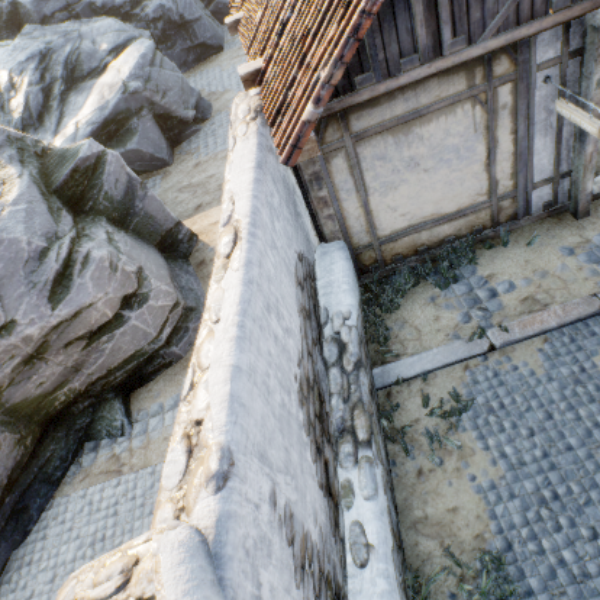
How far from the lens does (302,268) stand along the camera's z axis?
572cm

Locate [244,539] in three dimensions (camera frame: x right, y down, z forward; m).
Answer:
(-0.30, 1.23, 2.55)

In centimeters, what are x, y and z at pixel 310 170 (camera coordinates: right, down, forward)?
(13, -166, 573)

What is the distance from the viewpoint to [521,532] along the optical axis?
185 inches

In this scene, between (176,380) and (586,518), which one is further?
(176,380)

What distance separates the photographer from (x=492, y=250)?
6.94 meters

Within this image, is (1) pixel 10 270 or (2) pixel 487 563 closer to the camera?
(2) pixel 487 563

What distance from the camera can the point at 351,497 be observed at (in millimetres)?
4438

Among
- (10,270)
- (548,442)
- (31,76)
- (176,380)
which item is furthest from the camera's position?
(31,76)

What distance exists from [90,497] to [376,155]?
580 cm

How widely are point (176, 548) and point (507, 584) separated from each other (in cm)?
351

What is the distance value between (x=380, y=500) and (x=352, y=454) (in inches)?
18.7

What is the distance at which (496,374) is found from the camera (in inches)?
225

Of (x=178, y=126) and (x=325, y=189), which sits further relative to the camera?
(x=178, y=126)

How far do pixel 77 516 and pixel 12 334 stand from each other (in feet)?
8.24

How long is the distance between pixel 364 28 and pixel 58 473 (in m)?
6.76

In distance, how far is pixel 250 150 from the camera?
5.00 m

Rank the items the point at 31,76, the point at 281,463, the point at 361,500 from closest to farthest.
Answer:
the point at 281,463
the point at 361,500
the point at 31,76

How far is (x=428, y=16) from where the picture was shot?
4439 millimetres

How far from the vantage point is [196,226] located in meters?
9.75

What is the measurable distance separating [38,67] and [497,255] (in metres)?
13.2

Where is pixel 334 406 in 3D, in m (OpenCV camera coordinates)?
(0.36, 1.10, 5.09)

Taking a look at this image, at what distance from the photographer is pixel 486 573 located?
4.57 metres
